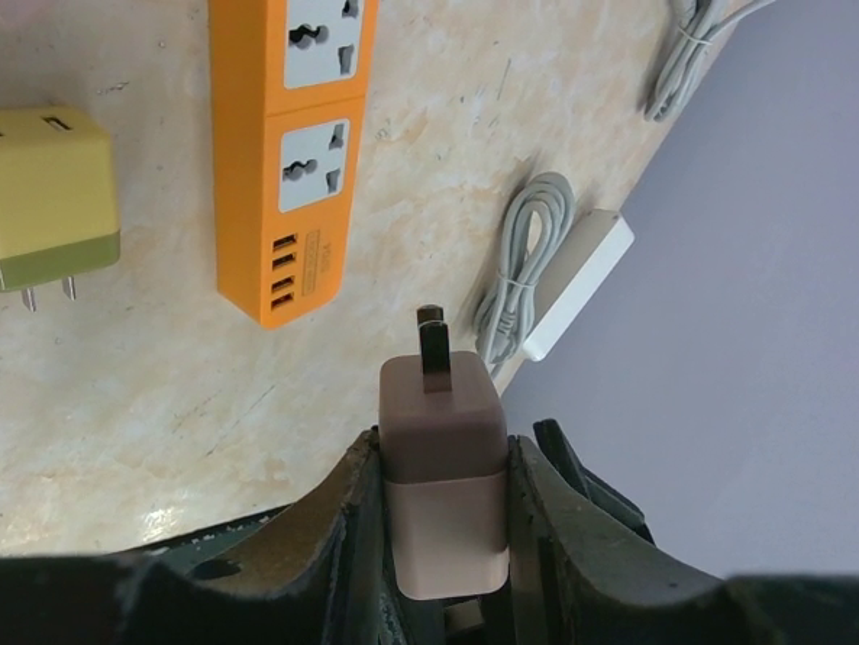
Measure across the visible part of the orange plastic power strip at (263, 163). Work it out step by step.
Real size: about 5.6 cm
Opposite edges: (213, 163), (355, 163)
Apparent size = 355 - 213 = 142 px
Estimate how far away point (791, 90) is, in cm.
69.5
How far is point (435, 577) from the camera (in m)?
0.14
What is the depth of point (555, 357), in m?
0.80
